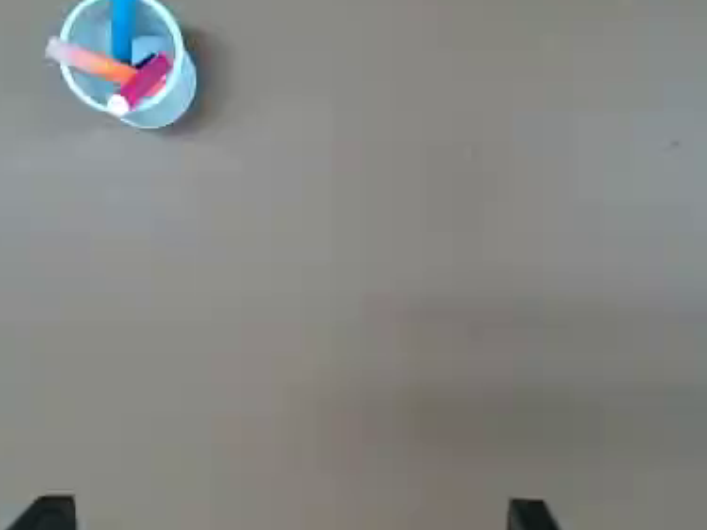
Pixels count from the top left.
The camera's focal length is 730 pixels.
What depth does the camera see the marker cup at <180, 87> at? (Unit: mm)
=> 564 millimetres
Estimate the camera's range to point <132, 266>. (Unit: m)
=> 0.635 metres
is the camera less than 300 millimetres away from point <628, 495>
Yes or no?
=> no
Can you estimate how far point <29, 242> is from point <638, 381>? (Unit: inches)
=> 21.9 inches
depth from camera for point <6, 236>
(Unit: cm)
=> 62.7 centimetres
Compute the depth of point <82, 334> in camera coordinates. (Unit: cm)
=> 63.6 centimetres
